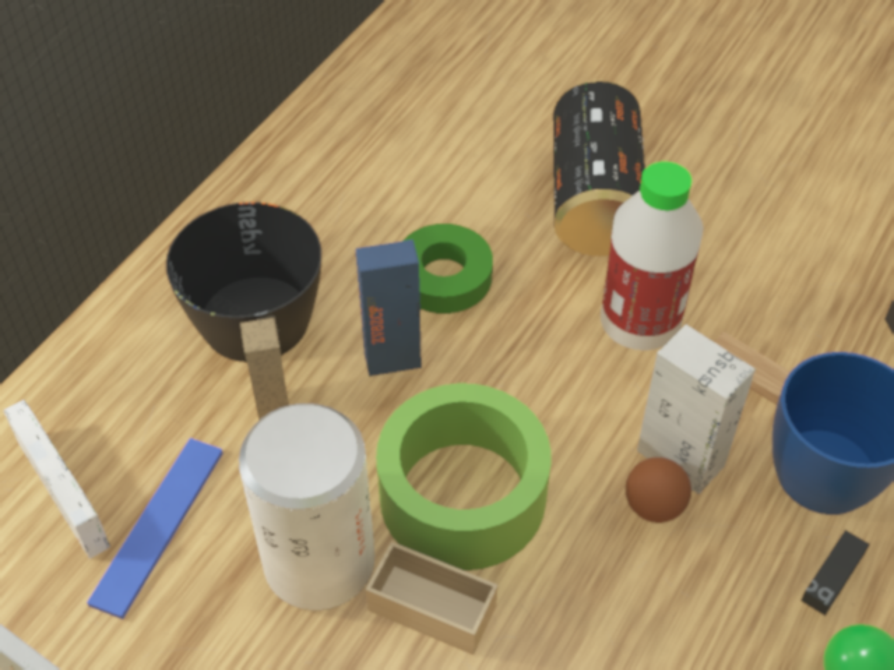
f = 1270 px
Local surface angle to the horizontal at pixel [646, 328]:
90 degrees
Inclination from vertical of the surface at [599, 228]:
0 degrees
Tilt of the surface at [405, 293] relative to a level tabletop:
90 degrees
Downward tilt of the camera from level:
51 degrees
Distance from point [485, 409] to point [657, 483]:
11.2 cm
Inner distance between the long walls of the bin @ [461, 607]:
2.9 cm
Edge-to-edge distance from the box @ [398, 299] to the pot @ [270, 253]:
3.1 cm
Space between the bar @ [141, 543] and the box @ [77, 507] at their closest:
0.8 cm
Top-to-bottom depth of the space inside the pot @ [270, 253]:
6.2 cm
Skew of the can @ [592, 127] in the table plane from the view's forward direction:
3 degrees
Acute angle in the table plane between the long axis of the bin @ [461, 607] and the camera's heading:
66 degrees
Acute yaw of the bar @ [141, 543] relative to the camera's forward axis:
22 degrees
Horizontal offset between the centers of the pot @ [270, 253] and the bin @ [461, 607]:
25.0 cm
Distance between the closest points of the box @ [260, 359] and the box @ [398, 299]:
5.5 cm
